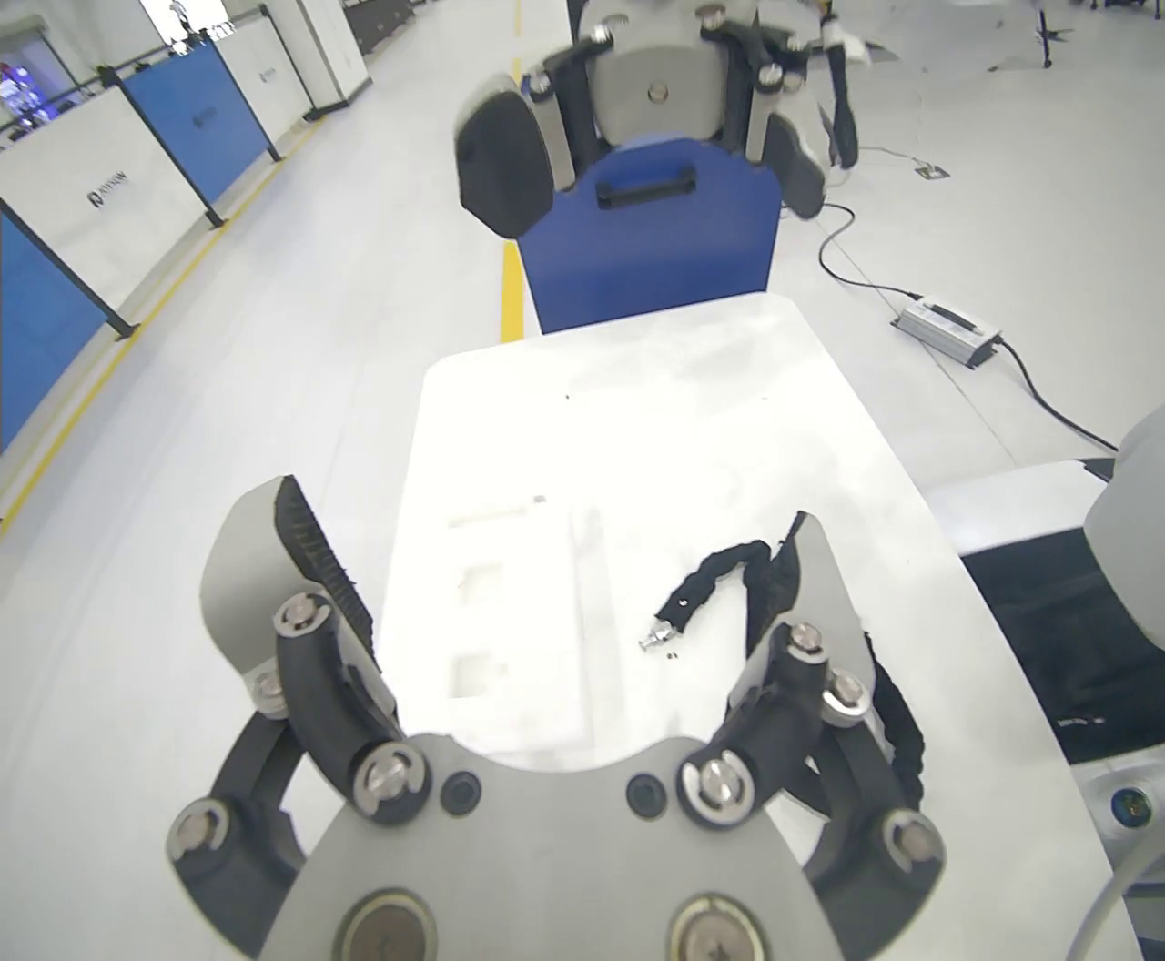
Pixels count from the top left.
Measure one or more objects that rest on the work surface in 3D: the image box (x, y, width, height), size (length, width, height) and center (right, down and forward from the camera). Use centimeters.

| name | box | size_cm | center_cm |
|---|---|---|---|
| black sleeved cable | [656, 541, 116, 91] | [12.9, 3.7, 1.6] | [12.9, 10.0, 43.7] |

